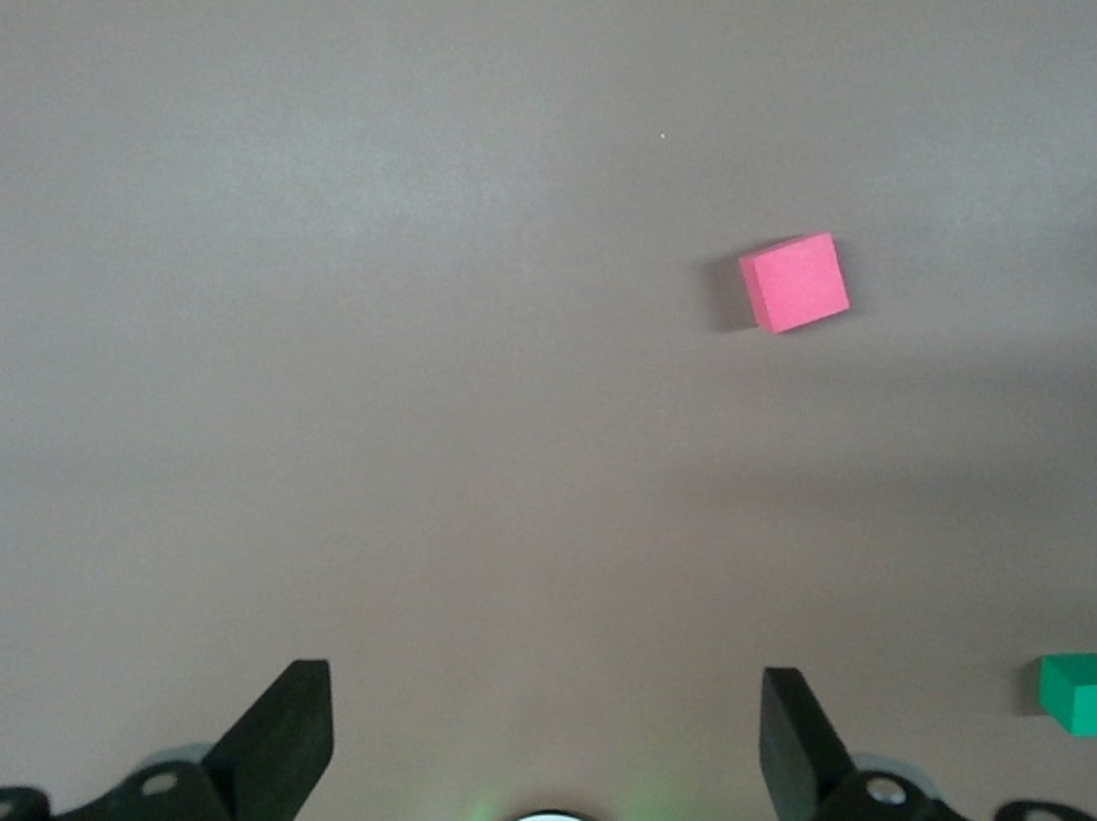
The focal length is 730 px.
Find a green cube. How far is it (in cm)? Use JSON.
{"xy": [1084, 691], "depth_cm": 62.0}
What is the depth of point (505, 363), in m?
0.620
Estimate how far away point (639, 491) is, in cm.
64.3
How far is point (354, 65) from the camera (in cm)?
56.9
